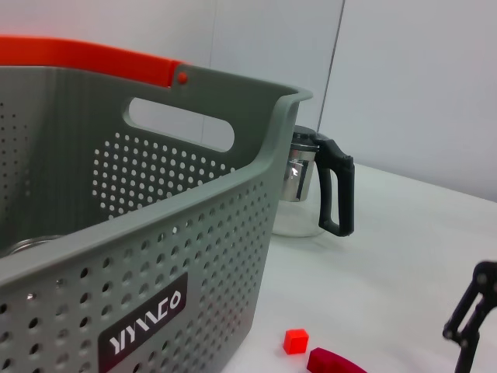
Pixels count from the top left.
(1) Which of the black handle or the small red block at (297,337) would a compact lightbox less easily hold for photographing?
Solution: the black handle
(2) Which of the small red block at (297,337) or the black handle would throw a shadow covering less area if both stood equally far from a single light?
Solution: the small red block
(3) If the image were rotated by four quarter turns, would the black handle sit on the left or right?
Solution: right
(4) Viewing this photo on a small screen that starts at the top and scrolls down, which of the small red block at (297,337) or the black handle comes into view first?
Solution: the black handle
